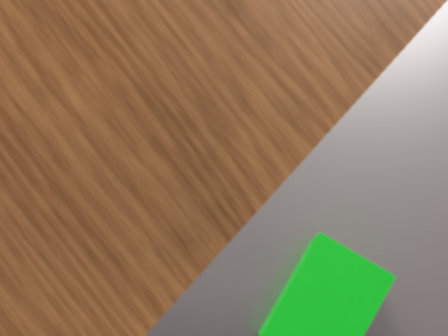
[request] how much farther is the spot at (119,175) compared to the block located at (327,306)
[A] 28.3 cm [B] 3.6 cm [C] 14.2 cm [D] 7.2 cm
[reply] [B] 3.6 cm
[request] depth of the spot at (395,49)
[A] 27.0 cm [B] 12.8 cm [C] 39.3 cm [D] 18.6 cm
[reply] [A] 27.0 cm
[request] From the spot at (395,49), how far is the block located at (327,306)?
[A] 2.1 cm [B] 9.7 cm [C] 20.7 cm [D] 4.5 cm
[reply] [B] 9.7 cm
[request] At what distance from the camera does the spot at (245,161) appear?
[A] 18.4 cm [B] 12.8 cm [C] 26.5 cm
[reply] [C] 26.5 cm
